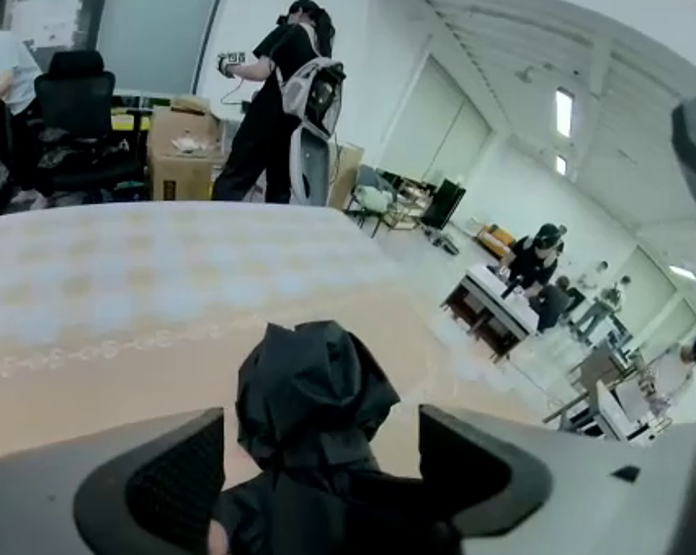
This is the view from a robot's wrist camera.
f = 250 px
Q1. Give me the range from the camera to the person at column 273, row 105.
A1. approx. 97.0 centimetres

Q2. Give me the range from the camera to the spot at column 469, row 314.
A2. approx. 169.8 centimetres

Q3. Give me the range from the camera to the cardboard box at column 185, row 152.
A3. approx. 117.3 centimetres

Q4. Give me the range from the camera to the spot at column 237, row 196.
A4. approx. 117.1 centimetres

Q5. Give me the range from the camera to the spot at column 376, row 203.
A5. approx. 261.3 centimetres

Q6. Give me the range from the camera to the spot at column 149, row 185.
A6. approx. 113.6 centimetres

Q7. Depth to the spot at column 419, row 337, please.
A7. approx. 35.0 centimetres

